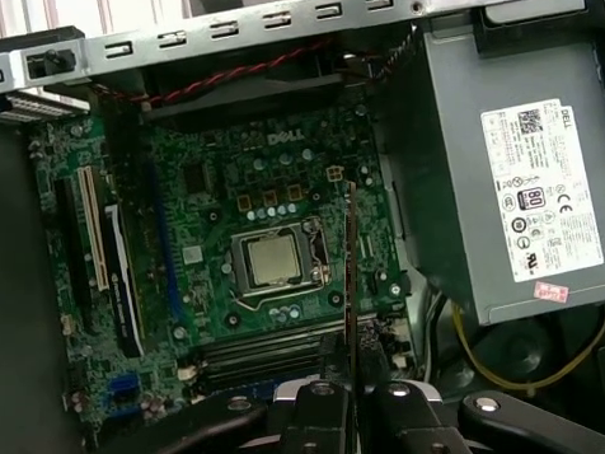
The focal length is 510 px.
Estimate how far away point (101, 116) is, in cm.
29.3
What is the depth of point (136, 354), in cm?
28.9
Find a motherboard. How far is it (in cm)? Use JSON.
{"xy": [197, 243], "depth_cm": 35.9}
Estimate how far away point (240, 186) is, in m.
0.361
